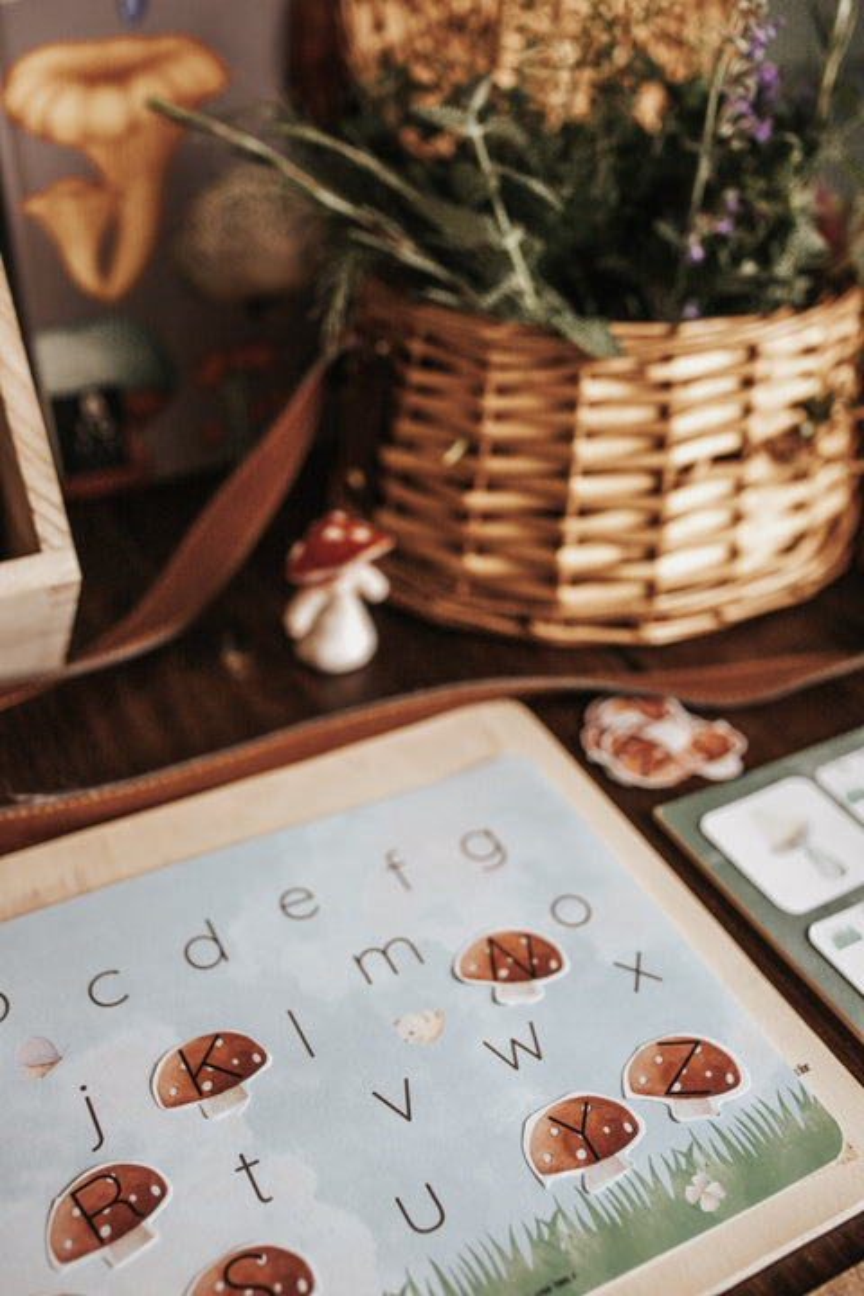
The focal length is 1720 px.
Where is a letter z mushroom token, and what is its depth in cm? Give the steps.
Position in the image: (684, 1075)
Opposite edges: (625, 1068), (747, 1082)
Size in pixels = √((747 - 625)² + (1082 - 1068)²) = 123 px
Real size ≈ 3.1 cm
Distance from the camera = focal length × real size / size in pixels = 1720 × 3.1 / 123 = 43.3 cm
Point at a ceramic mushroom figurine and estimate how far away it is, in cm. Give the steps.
Position in the image: (335, 593)
Opposite edges: (328, 674), (342, 512)
Size in pixels = √((342 - 328)² + (674 - 512)²) = 163 px
Real size ≈ 5.2 cm
Distance from the camera = focal length × real size / size in pixels = 1720 × 5.2 / 163 = 54.9 cm
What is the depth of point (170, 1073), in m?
0.43
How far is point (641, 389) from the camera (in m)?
0.52
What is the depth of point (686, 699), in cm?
54.0
